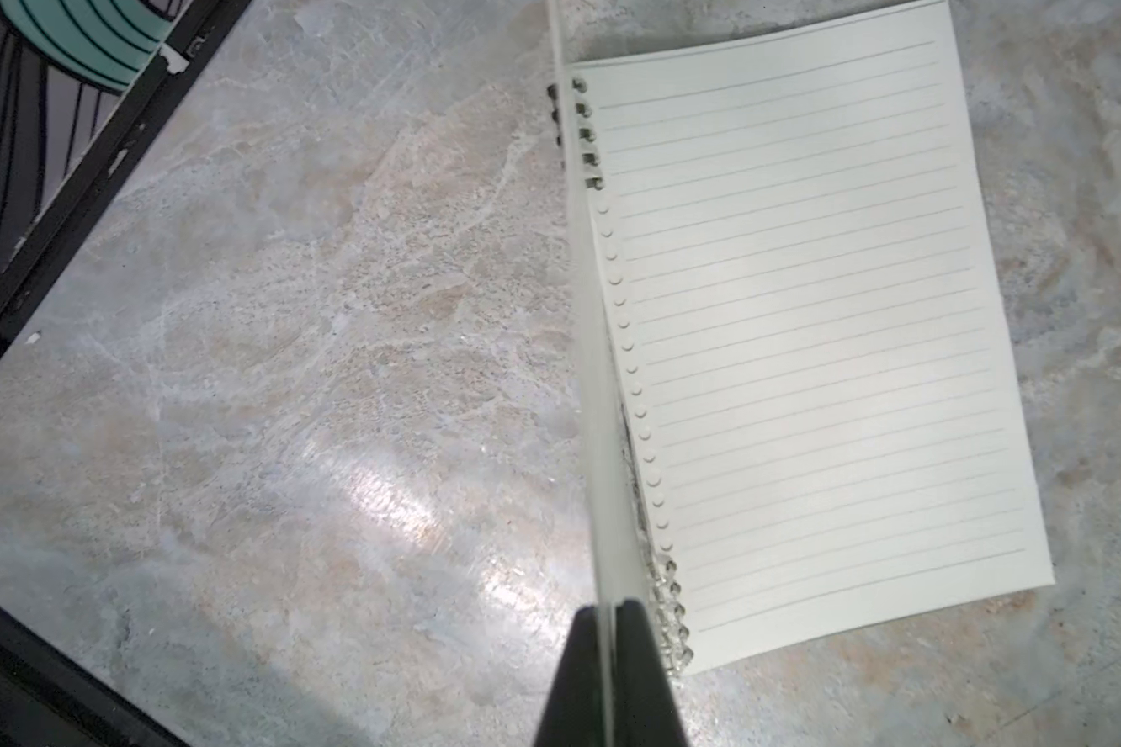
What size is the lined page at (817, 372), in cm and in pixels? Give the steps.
Actual size: about 26.3 cm
Endpoints: (755, 39), (864, 624)
Size in the image = sqrt((864 - 755)^2 + (624 - 39)^2) = 595 px
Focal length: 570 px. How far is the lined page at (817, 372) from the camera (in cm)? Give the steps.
Distance = focal length * actual size / size in the image = 570 * 26.3 / 595 = 25.2 cm
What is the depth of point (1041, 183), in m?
0.27
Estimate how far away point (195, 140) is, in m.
0.26
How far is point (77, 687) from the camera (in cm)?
25.6
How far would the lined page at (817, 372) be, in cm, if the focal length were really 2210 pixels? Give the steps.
Distance = focal length * actual size / size in the image = 2210 * 26.3 / 595 = 97.7 cm
